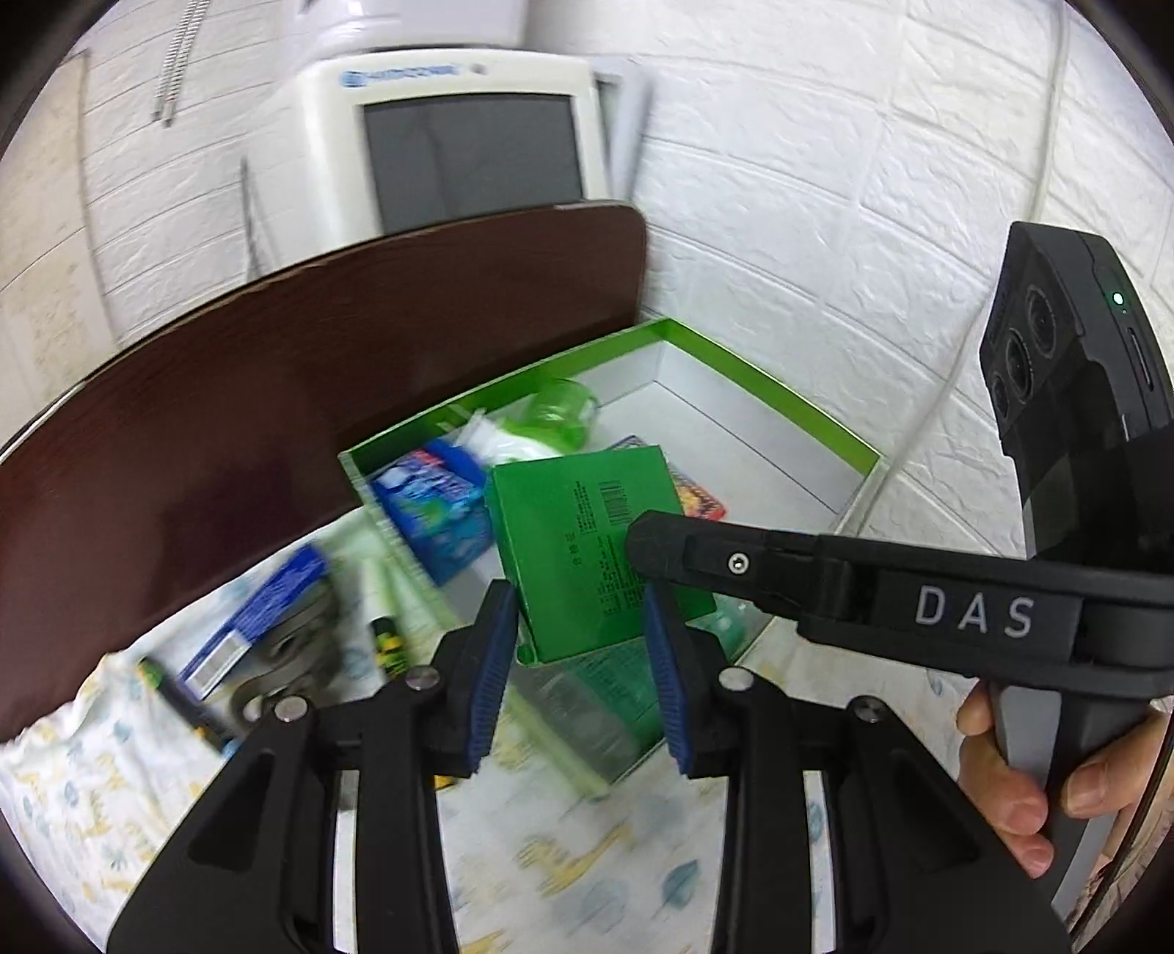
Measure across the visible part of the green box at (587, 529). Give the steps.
True size ≈ 5.5 cm
Opposite edges: (573, 455), (611, 646)
Apparent size = √((611 - 573)² + (646 - 455)²) = 195 px
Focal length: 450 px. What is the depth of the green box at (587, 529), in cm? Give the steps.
Distance = focal length × true size / apparent size = 450 × 5.5 / 195 = 12.7 cm
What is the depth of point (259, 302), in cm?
14.6
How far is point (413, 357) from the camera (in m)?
0.228
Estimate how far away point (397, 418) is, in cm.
24.4
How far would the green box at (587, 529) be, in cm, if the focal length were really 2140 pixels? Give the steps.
Distance = focal length × true size / apparent size = 2140 × 5.5 / 195 = 60.4 cm
